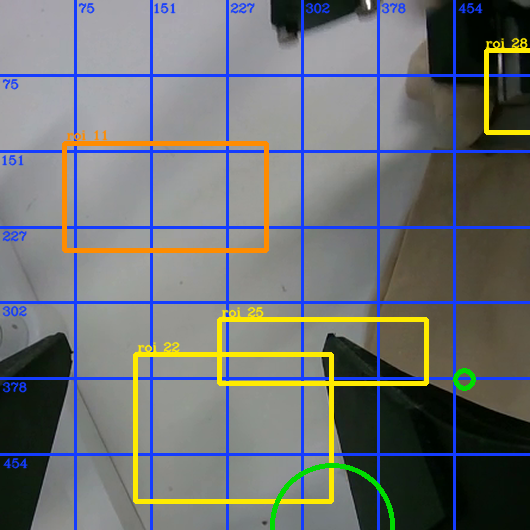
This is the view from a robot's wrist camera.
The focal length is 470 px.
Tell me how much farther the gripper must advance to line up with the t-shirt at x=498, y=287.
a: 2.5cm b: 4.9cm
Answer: b: 4.9cm
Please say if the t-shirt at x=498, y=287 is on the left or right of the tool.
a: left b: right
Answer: b: right
